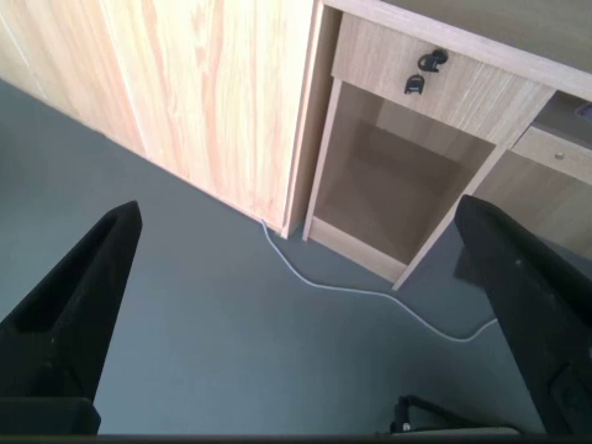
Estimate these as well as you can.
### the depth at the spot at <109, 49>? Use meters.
It's about 0.890 meters away.

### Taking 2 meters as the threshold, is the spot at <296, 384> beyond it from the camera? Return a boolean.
False

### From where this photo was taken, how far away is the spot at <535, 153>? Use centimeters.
Roughly 63.1 centimeters.

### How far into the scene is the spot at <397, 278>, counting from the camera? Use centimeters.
I'd estimate 111.3 centimeters.

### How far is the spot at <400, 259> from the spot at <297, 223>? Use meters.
I get 0.301 meters.

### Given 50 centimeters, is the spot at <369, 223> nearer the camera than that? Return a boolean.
False

